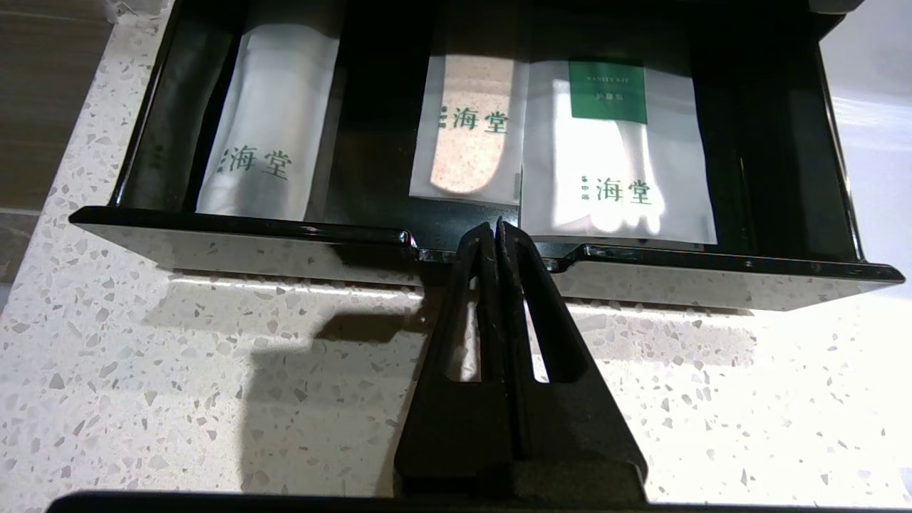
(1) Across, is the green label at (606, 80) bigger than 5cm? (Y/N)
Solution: N
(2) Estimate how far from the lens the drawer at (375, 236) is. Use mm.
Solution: 114mm
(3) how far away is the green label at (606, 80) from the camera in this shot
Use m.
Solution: 0.172m
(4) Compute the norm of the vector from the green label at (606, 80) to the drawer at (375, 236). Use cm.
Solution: 11.4cm
